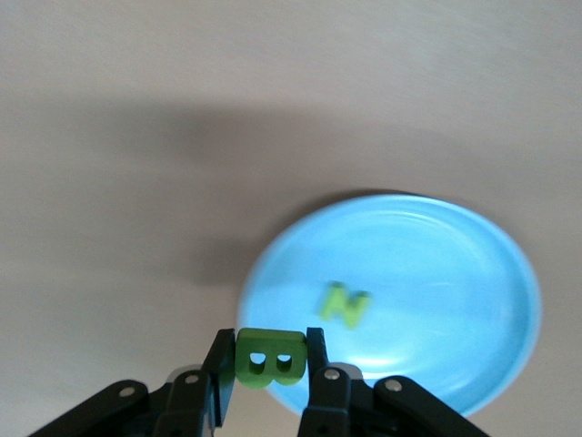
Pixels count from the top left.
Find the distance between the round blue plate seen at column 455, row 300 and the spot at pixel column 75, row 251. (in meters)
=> 0.279 m
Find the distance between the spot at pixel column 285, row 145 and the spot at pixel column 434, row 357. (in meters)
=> 0.193 m
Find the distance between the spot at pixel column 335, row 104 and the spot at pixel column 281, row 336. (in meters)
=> 0.140 m
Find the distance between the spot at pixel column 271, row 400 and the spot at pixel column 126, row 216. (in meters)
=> 0.191 m
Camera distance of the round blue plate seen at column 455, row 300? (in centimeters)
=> 24.9 cm
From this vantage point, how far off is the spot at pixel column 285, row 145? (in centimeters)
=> 22.3 cm
